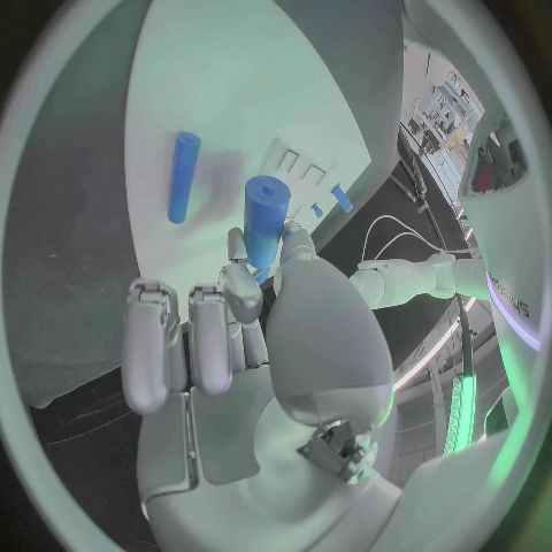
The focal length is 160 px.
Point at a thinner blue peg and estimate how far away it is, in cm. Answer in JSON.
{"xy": [183, 175], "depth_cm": 7.4}
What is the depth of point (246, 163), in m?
0.114
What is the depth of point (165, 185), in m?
0.083
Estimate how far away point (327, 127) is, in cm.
12.7
